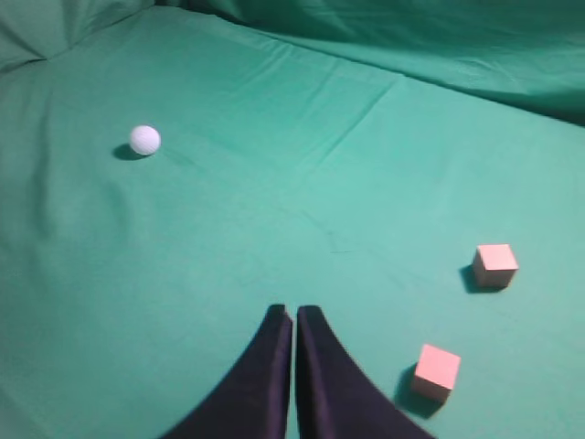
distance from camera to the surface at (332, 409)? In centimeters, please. It's 7.1 centimeters away.
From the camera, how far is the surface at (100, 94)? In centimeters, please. 76.7 centimeters.
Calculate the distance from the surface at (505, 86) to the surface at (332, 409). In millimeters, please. About 718 millimeters apart.
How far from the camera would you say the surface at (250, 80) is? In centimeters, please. 77.6 centimeters.
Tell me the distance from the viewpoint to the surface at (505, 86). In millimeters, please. 683 millimeters, roughly.
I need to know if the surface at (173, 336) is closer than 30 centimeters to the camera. no
